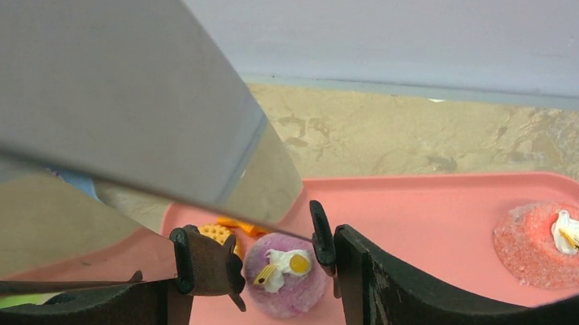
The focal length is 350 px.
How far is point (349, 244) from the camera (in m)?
0.122
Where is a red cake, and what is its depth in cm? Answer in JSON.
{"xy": [545, 254], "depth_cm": 20.3}
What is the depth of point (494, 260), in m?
0.229
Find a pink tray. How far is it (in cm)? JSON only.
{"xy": [425, 215], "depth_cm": 25.0}
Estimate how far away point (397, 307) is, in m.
0.077
